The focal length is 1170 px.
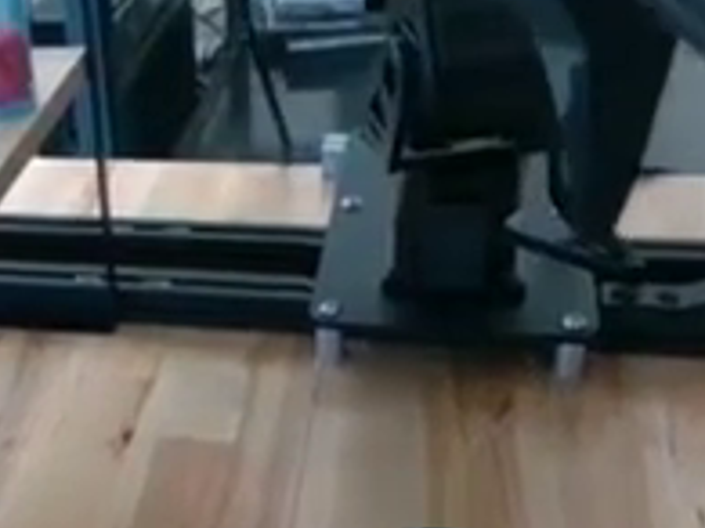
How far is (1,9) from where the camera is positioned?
1.369ft

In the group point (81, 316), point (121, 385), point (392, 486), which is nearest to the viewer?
point (392, 486)

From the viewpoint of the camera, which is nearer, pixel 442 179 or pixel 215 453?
pixel 215 453

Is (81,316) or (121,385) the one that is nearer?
(121,385)

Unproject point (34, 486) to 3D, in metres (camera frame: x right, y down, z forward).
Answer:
(-0.130, 0.091, 0.465)

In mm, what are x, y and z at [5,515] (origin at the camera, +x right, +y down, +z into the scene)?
(-138, 100, 449)

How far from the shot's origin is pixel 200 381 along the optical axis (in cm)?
53.3

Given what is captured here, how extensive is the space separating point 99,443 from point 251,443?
0.213ft

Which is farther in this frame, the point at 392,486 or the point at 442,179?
the point at 442,179

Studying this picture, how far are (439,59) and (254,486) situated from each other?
18.9cm

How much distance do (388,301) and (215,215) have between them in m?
0.143

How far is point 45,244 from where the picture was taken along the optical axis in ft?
1.988

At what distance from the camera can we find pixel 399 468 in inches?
19.03

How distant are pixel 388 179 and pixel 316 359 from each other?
0.141m

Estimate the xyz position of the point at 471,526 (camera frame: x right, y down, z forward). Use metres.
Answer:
(0.043, 0.099, 0.455)

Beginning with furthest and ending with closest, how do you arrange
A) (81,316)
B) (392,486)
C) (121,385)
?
(81,316), (121,385), (392,486)

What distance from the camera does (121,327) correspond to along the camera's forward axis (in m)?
0.570

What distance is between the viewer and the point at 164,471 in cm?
47.5

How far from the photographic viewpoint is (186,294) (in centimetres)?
56.6

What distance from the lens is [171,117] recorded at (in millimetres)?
2204

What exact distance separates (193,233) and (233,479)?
0.175m

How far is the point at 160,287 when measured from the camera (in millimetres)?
568

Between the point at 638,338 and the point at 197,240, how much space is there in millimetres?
213
